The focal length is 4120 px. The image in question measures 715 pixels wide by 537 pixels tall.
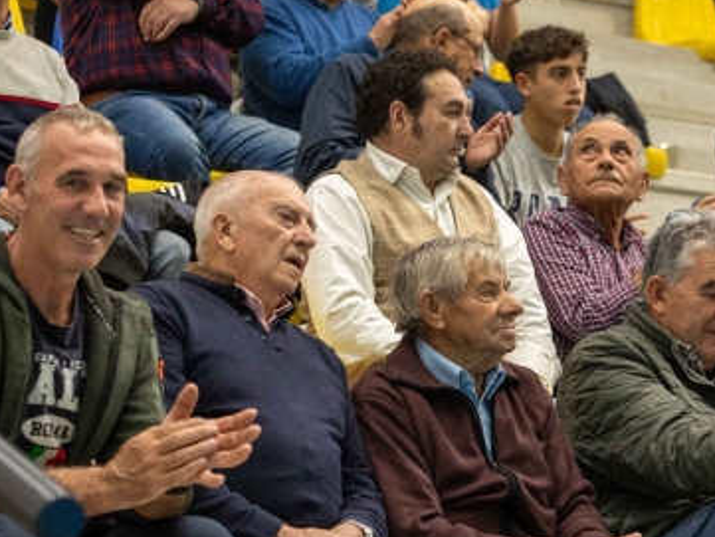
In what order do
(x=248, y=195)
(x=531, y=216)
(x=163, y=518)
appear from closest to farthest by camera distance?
1. (x=163, y=518)
2. (x=248, y=195)
3. (x=531, y=216)

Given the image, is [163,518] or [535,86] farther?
[535,86]

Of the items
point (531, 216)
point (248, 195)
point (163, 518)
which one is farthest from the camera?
point (531, 216)

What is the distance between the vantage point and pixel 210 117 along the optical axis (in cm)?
1028

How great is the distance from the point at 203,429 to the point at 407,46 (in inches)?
190

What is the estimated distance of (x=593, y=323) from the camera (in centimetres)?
887

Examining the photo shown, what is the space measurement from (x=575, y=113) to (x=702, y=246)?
2.41 metres

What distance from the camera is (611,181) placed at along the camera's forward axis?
921 cm

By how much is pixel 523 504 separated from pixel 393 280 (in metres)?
0.62

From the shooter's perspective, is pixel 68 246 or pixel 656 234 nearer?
pixel 68 246

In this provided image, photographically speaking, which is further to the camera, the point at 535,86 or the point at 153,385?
the point at 535,86

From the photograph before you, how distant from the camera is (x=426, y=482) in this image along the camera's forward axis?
714 centimetres

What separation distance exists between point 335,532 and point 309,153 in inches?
114

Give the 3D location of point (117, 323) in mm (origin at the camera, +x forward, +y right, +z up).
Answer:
(6301, -366, -85)

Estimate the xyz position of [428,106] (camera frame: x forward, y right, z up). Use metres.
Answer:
(8.92, 0.15, 0.35)

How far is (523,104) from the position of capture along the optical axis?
1093 cm

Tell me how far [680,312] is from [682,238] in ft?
0.48

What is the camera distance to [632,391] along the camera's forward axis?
764 centimetres

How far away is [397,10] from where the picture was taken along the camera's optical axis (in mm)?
10289

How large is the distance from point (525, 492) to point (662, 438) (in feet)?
1.02

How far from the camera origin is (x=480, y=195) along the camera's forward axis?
917cm

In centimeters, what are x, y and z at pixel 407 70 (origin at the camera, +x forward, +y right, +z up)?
(902, 11, 43)

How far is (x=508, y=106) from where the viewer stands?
10.9 m
